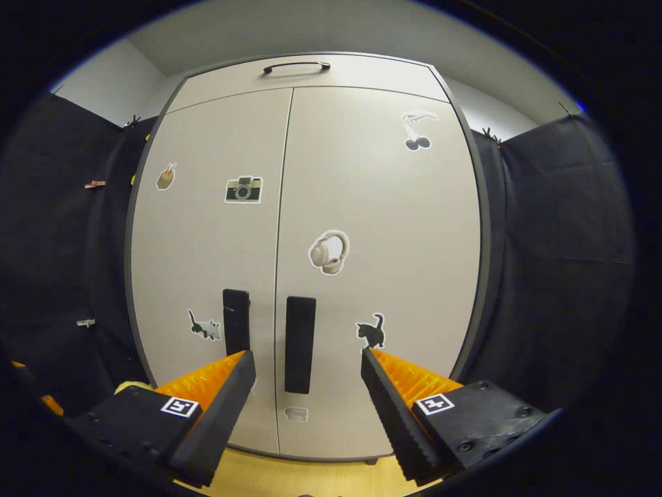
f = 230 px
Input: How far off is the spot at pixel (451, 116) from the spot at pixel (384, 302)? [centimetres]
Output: 31.6
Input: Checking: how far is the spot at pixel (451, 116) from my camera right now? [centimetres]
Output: 23.3
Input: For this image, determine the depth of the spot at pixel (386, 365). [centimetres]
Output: 11.6
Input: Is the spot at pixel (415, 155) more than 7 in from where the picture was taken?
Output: yes
